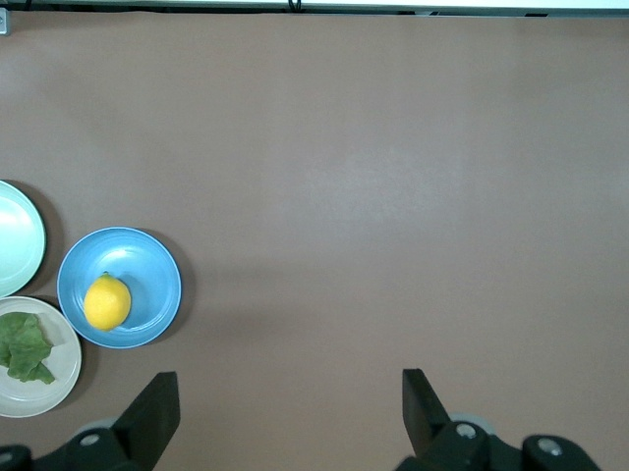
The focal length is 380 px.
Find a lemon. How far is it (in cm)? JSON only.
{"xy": [108, 296], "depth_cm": 57.9}
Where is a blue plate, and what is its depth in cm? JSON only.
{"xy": [125, 252], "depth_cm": 62.8}
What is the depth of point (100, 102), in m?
0.627
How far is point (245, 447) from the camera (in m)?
0.647
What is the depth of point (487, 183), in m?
0.639
